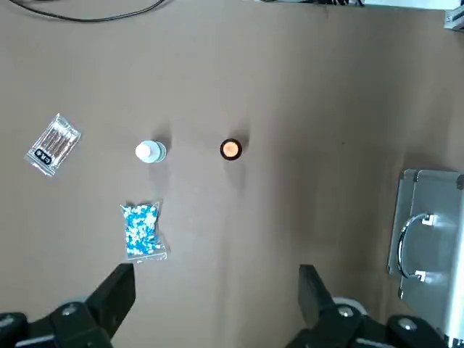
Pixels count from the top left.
Query: I need to point straight at the white bottle at pixel column 150, row 151. How much left/right, how much up/down (millimetres)? Leave out the unit. Use signs: + is right and up.
Result: [-160, +51]
